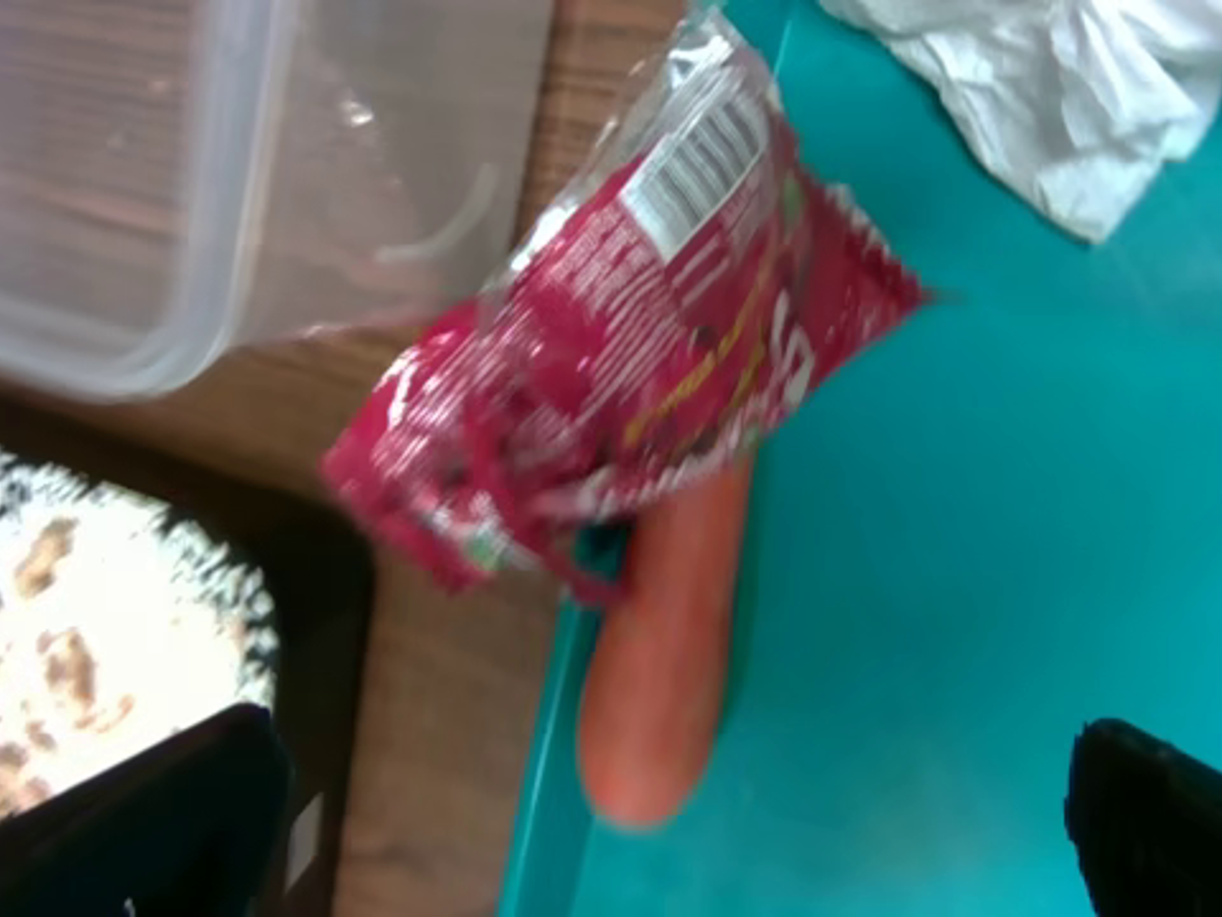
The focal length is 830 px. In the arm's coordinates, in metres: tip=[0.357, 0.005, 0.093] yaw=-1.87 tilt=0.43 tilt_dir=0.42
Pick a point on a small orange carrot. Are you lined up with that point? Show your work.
Small orange carrot: at (658, 666)
Spot straight below the gripper: (798, 556)
Offset right in the image ≈ -0.026 m
Offset up in the image ≈ -0.021 m
Image right, in the arm's axes = (cos(yaw), sin(yaw)) = (cos(-1.87), sin(-1.87)) = (-0.295, -0.956)
Image up, in the arm's axes = (-sin(yaw), cos(yaw)) = (0.956, -0.295)
Move = offset right × image right + offset up × image up = -0.026 × (-0.295, -0.956) + (-0.021) × (0.956, -0.295) = (-0.012, 0.031) m
Target = tip + move = (0.357, 0.005) + (-0.012, 0.031) = (0.345, 0.036) m
Length of the move = √((-0.012)² + 0.031²) = 0.033 m
Lined up (within 0.02 m)? 0.033 ≥ 0.02, so no
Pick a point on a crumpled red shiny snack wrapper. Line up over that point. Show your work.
Crumpled red shiny snack wrapper: at (625, 357)
Spot straight below the gripper: (798, 556)
Offset right in the image ≈ -0.022 m
Offset up in the image ≈ 0.044 m
Image right, in the arm's axes = (cos(yaw), sin(yaw)) = (cos(-1.87), sin(-1.87)) = (-0.295, -0.956)
Image up, in the arm's axes = (-sin(yaw), cos(yaw)) = (0.956, -0.295)
Move = offset right × image right + offset up × image up = -0.022 × (-0.295, -0.956) + 0.044 × (0.956, -0.295) = (0.049, 0.008) m
Target = tip + move = (0.357, 0.005) + (0.049, 0.008) = (0.406, 0.013) m
Length of the move = √(0.049² + 0.008²) = 0.050 m
Lined up before the move (within 0.02 m)? 0.050 ≥ 0.02, so no
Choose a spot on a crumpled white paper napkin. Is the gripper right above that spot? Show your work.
Crumpled white paper napkin: at (1085, 103)
Spot straight below the gripper: (798, 556)
Offset right in the image ≈ 0.049 m
Offset up in the image ≈ 0.086 m
Image right, in the arm's axes = (cos(yaw), sin(yaw)) = (cos(-1.87), sin(-1.87)) = (-0.295, -0.956)
Image up, in the arm's axes = (-sin(yaw), cos(yaw)) = (0.956, -0.295)
Move = offset right × image right + offset up × image up = 0.049 × (-0.295, -0.956) + 0.086 × (0.956, -0.295) = (0.068, -0.072) m
Target = tip + move = (0.357, 0.005) + (0.068, -0.072) = (0.425, -0.067) m
Length of the move = √(0.068² + (-0.072)²) = 0.099 m
Lined up (within 0.02 m)? 0.099 ≥ 0.02, so no
